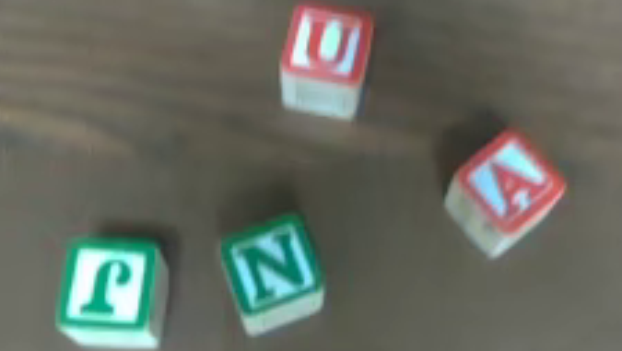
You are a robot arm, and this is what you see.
Should I advise someone starting from the green block at [264, 252] to search to the right in the image for the green cube at [117, 277]?
(A) yes
(B) no
Answer: B
Swinging the camera left or right: which one points it more away from the green cube at [117, 277]?
(A) right
(B) left
Answer: A
